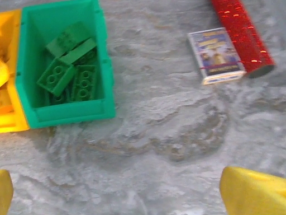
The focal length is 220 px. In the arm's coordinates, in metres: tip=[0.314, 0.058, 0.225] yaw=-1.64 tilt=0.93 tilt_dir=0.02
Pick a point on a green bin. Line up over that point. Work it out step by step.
Green bin: at (71, 113)
Spot straight below the gripper: (135, 199)
Error right in the image: about -0.078 m
Error up in the image: about 0.106 m
Image right, in the arm's axes = (cos(yaw), sin(yaw)) = (cos(-1.64), sin(-1.64)) = (-0.069, -0.998)
Image up, in the arm's axes = (-sin(yaw), cos(yaw)) = (0.998, -0.069)
Move = error right * image right + error up * image up = -0.078 * (-0.069, -0.998) + 0.106 * (0.998, -0.069) = (0.111, 0.071) m
Target = tip + move = (0.314, 0.058) + (0.111, 0.071) = (0.425, 0.129) m
Length of the move = sqrt(0.111^2 + 0.071^2) = 0.132 m
Lined up before the move (within 0.02 m)? 0.132 >= 0.02, so no
